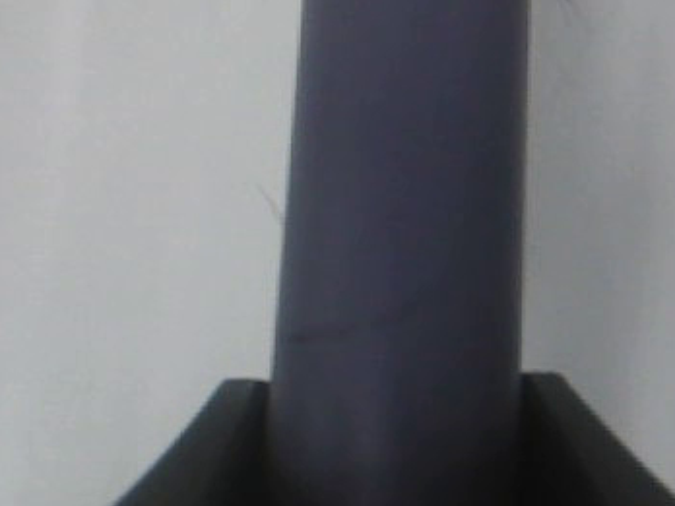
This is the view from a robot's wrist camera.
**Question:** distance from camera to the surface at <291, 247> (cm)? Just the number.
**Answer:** 10.8

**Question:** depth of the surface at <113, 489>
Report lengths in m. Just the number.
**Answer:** 0.316

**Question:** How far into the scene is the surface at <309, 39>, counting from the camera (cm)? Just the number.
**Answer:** 10.9

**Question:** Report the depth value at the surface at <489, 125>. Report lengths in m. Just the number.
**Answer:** 0.105

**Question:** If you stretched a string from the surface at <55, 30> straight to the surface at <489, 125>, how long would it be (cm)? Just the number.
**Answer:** 24.5

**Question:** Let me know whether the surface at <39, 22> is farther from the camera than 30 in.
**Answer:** no

